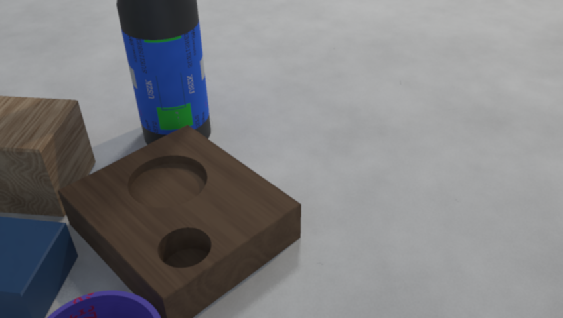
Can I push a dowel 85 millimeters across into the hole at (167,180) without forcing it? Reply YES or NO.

NO

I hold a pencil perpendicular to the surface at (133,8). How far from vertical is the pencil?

71 degrees

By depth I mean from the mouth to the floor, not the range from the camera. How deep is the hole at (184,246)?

15 millimeters

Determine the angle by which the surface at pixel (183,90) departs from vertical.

0 degrees

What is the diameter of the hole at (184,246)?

25 millimeters

